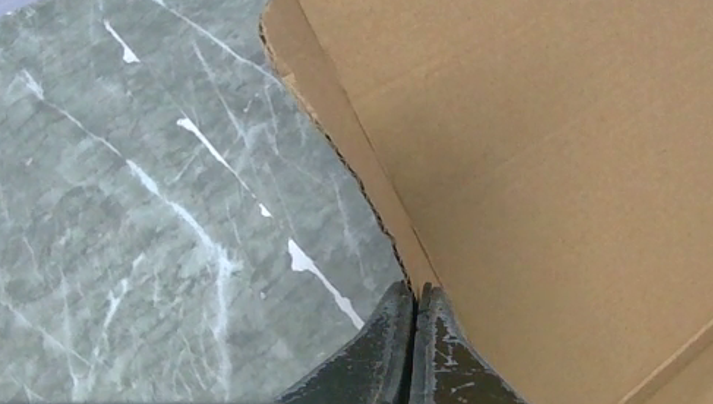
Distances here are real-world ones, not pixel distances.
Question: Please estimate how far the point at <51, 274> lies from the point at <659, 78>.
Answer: about 12.1 inches

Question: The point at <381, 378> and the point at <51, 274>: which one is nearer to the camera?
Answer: the point at <381, 378>

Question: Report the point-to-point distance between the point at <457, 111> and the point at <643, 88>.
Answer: about 2.9 inches

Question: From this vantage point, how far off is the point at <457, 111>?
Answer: about 7.3 inches

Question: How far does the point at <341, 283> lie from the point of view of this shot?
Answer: about 12.9 inches

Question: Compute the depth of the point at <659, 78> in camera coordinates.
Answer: about 8.3 inches

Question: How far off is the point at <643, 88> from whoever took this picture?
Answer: about 8.2 inches

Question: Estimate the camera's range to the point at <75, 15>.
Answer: about 18.1 inches

